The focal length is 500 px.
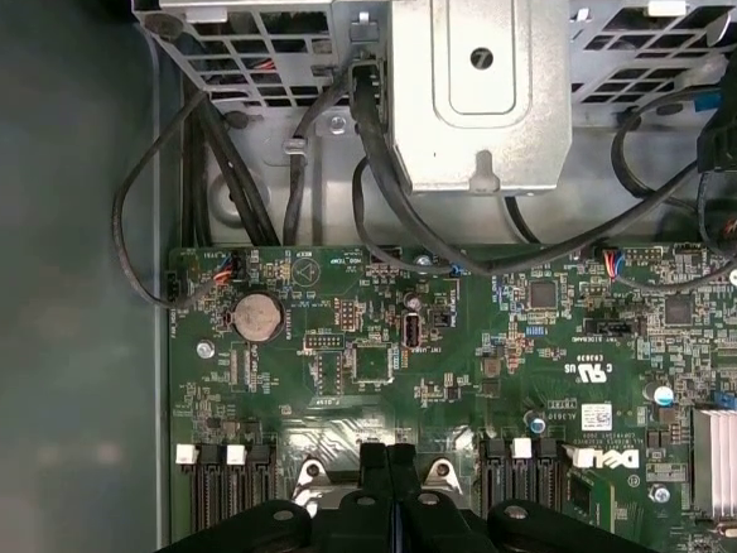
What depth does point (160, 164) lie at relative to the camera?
210 millimetres

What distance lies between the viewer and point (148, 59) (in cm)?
20.2

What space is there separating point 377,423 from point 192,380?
8.2 cm

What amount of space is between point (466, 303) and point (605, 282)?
6.1 cm

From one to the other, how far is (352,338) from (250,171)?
92 mm

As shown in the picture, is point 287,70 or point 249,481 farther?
point 249,481

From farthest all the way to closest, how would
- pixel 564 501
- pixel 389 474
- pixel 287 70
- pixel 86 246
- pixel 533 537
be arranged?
pixel 564 501 → pixel 287 70 → pixel 86 246 → pixel 389 474 → pixel 533 537

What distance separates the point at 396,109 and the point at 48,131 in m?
0.096

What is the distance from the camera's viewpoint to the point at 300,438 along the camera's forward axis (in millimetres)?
216

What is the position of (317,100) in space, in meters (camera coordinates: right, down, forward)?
(-0.021, -0.074, 0.209)

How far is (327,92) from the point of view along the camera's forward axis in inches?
7.83

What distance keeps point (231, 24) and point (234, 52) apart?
0.019 meters

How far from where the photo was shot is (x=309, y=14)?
0.145m

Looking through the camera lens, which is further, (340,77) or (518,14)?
(340,77)

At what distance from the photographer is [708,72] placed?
0.186 meters

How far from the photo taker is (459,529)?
100 millimetres

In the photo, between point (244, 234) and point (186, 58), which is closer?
point (186, 58)

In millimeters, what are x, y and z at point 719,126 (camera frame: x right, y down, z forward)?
(115, -49, 164)

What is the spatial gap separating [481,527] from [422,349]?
111 mm

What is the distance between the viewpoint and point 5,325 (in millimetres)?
117

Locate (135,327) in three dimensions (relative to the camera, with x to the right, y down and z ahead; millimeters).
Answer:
(-90, 20, 191)

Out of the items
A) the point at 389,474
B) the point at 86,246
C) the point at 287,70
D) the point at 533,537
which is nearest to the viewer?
the point at 533,537

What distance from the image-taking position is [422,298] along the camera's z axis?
21.5 centimetres
